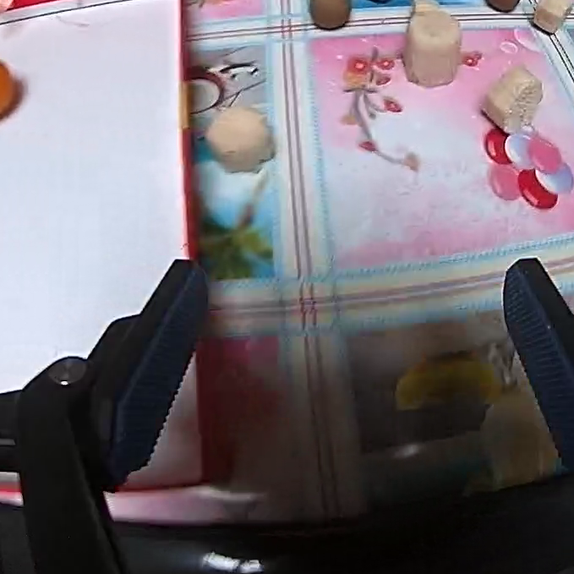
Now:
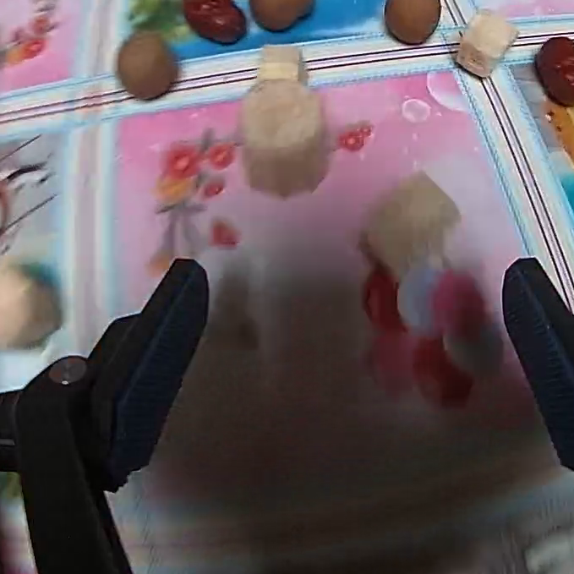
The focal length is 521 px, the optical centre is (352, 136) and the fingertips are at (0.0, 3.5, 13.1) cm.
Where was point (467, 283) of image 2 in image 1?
[548, 142]
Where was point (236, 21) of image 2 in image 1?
out of view
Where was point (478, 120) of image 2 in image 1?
[548, 57]
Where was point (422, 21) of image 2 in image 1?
out of view
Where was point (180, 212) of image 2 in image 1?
[361, 92]
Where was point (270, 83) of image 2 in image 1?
[426, 12]
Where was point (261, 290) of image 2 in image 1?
[419, 137]
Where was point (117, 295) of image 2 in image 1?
[318, 138]
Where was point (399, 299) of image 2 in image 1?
[506, 147]
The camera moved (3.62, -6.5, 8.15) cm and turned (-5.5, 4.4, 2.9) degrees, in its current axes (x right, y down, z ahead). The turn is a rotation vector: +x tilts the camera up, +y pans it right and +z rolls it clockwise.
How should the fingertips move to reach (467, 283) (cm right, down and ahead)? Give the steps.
Same point in image 1: (548, 142)
Lens distortion: small
With the camera's turn undone = (548, 142) rotated by (5.5, -4.4, -2.9) degrees = (503, 84)
Shift in y = 84 - 283 = -199 px
Pixels from centre = 84 - 136 = -52 px
Depth = (focal length * move down - pixels from centre * move ahead) / shift = (521 * (-6.5) - (-52) * 8.15) / (-199) = (-3386.5 - (-423.8)) / (-199) = -2962.7 / (-199) = 14.9 cm
Right of the camera: about 3.4 cm
Down from the camera: about 4.4 cm
From the fingertips = (right, down, depth) - fingertips = (3.4, 4.4, 14.9) - (0.0, 3.5, 13.1) = (3.4, 0.9, 1.8) cm
Between the fingers? maybe
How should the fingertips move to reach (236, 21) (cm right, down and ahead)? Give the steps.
Same point in image 1: out of view, so can't triangulate
Depth by eye: about 18.0 cm
Right of the camera: about -4.2 cm
Down from the camera: about -4.1 cm
From the fingertips = (right, down, depth) - fingertips = (-4.2, -4.1, 18.0) - (0.0, 3.5, 13.1) = (-4.2, -7.6, 4.9) cm
Between the fingers? no
